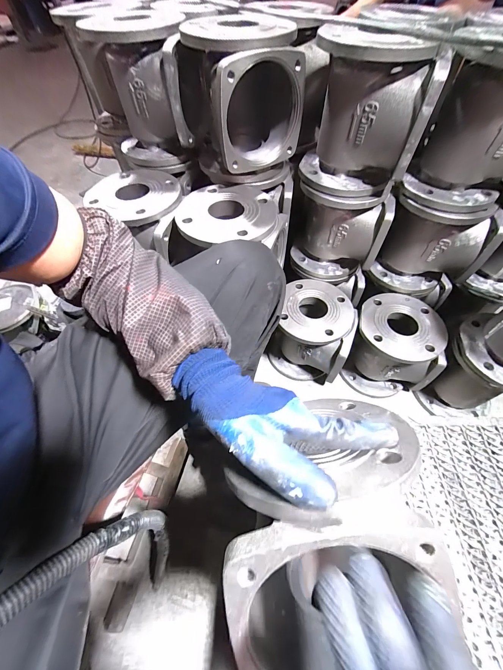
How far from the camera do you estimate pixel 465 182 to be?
46.7 centimetres

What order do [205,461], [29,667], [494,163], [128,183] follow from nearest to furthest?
[29,667] < [494,163] < [128,183] < [205,461]

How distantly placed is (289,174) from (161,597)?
0.850 meters

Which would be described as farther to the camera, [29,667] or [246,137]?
[246,137]

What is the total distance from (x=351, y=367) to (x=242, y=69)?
0.613 meters

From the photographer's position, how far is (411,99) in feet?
1.254

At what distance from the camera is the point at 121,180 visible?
54.7 centimetres

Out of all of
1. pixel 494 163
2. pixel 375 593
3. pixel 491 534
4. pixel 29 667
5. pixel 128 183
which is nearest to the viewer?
pixel 375 593

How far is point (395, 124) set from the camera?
40.7 centimetres

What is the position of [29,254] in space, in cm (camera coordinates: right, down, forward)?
(-16.5, -6.0, 20.4)

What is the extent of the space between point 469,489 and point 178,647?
550 millimetres

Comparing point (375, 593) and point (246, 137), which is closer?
point (375, 593)

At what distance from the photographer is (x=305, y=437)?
8.49 inches

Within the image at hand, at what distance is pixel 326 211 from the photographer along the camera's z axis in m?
0.559

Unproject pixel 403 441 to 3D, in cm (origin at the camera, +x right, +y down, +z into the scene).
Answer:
(12.8, 9.0, 23.1)

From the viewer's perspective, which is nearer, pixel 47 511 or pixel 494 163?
pixel 47 511

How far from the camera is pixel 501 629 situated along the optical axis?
0.332 meters

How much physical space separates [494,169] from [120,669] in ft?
3.328

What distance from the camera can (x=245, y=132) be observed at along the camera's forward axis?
1.877ft

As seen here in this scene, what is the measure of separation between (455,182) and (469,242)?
12.2 cm

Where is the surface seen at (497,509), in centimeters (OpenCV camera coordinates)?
(35.8, 25.5, 39.9)

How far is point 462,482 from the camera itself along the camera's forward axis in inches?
16.55

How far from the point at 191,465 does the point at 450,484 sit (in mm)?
488
